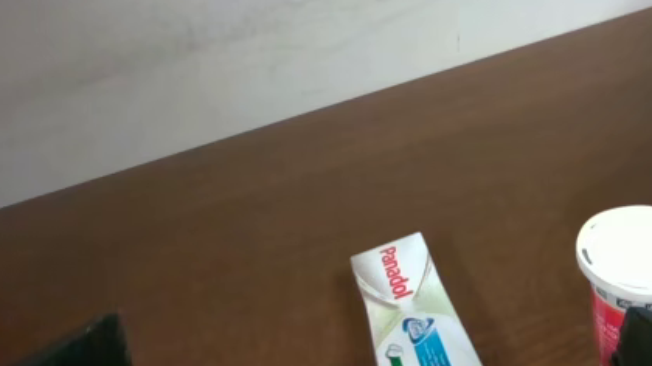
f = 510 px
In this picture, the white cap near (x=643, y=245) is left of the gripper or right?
That's right.
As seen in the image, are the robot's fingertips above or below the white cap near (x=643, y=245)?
In the image, the robot's fingertips are below the white cap near (x=643, y=245).
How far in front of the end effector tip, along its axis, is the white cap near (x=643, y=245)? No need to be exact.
That'd be 5 cm.
